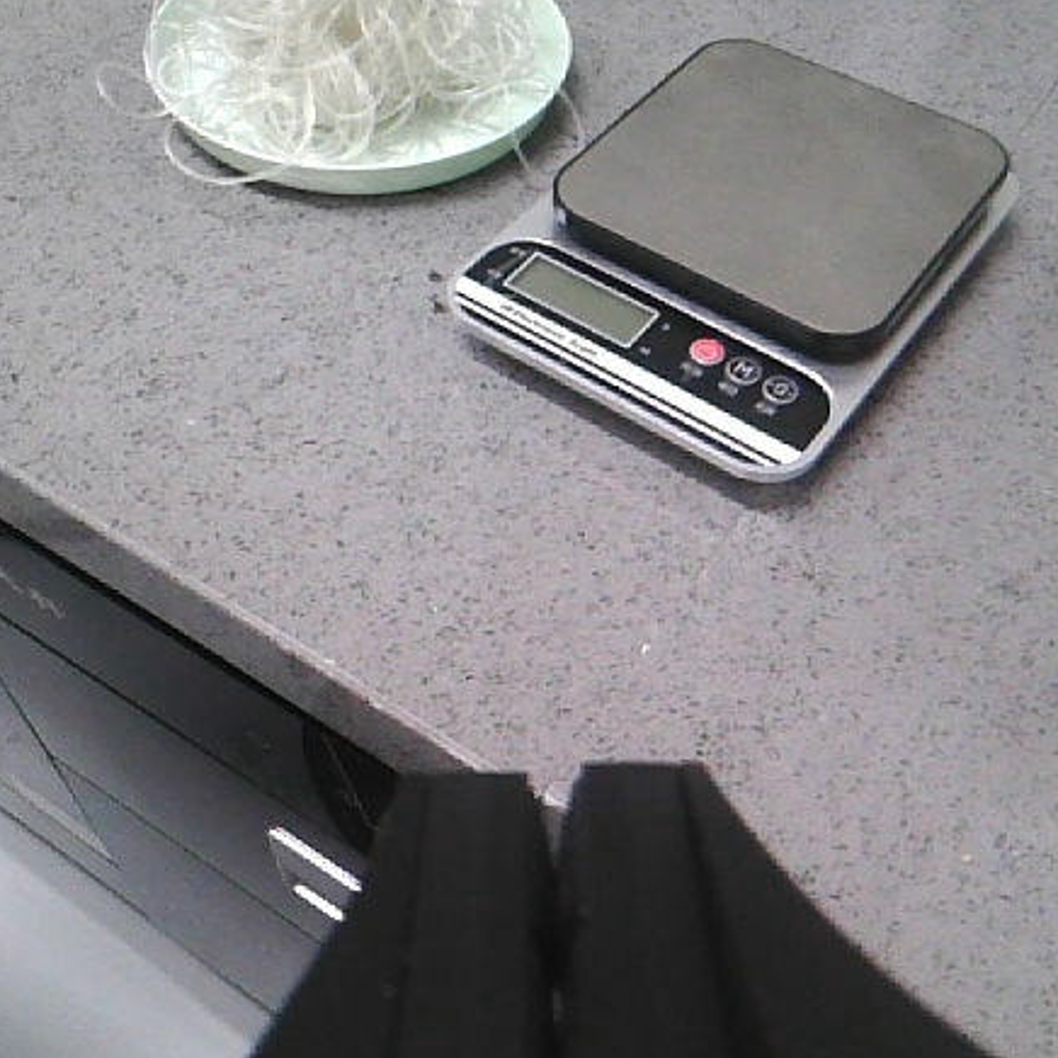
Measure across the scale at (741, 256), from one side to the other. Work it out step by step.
True span ≈ 14.2 cm
Opposite edges: (603, 134), (894, 362)
Span in pixels = √((894 − 603)² + (362 − 134)²) = 370 px
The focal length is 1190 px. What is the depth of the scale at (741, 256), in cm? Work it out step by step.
Distance from the camera = focal length × true span ÷ span in pixels = 1190 × 14.2 ÷ 370 = 45.7 cm
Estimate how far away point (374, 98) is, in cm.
48.6
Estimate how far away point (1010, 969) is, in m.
0.313
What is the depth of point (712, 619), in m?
0.374
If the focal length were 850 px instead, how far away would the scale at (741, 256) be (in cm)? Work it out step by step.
Distance from the camera = focal length × true span ÷ span in pixels = 850 × 14.2 ÷ 370 = 32.6 cm
